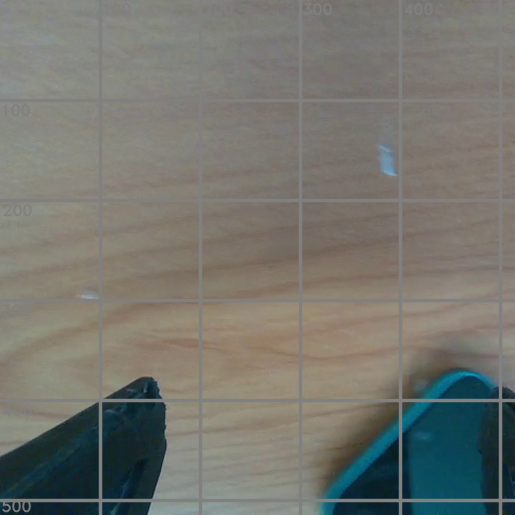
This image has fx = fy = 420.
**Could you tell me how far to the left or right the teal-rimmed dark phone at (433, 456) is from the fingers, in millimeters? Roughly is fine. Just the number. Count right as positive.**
+36

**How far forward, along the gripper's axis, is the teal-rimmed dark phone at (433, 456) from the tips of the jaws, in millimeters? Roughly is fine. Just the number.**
22

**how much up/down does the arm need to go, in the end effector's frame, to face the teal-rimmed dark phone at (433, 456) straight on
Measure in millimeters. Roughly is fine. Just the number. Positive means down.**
+49

